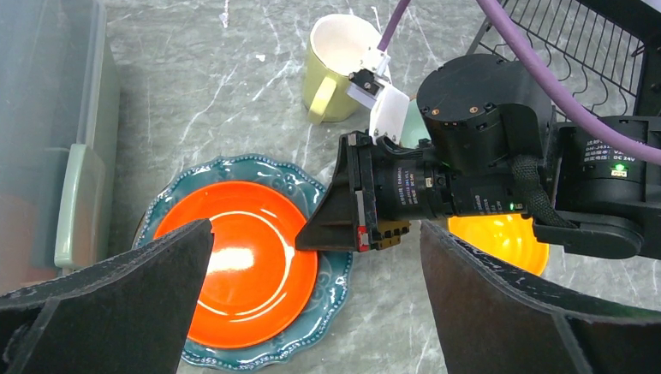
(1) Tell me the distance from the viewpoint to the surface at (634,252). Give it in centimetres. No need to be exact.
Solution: 21 cm
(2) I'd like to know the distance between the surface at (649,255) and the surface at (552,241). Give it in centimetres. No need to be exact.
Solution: 5 cm
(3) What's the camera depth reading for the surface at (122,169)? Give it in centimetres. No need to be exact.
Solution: 40 cm
